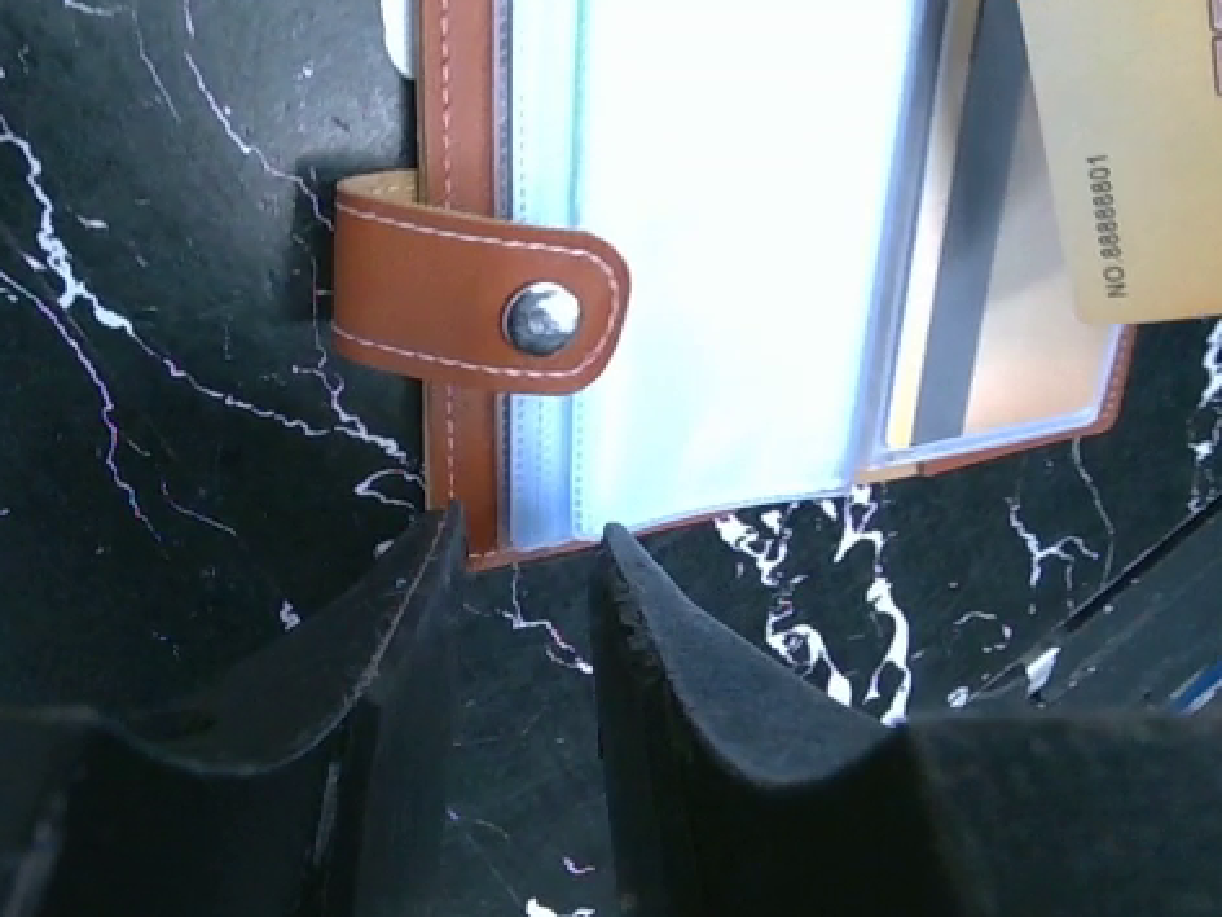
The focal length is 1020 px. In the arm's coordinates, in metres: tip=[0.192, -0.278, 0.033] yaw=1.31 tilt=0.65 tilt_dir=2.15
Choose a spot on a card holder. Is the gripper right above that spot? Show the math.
Card holder: pixel (539, 192)
Where the gripper would land: (500, 519)
Error right in the picture ≈ 0.006 m
Error up in the picture ≈ 0.049 m
Picture right, in the arm's axes = (cos(yaw), sin(yaw)) = (cos(1.31), sin(1.31)) = (0.258, 0.966)
Picture up, in the arm's axes = (-sin(yaw), cos(yaw)) = (-0.966, 0.258)
Move = error right × picture right + error up × picture up = 0.006 × (0.258, 0.966) + 0.049 × (-0.966, 0.258) = (-0.046, 0.018) m
New position = tip + move = (0.192, -0.278) + (-0.046, 0.018) = (0.146, -0.260) m
Length of the move = √((-0.046)² + 0.018²) = 0.049 m
Lined up (within 0.02 m)? 0.049 ≥ 0.02, so no
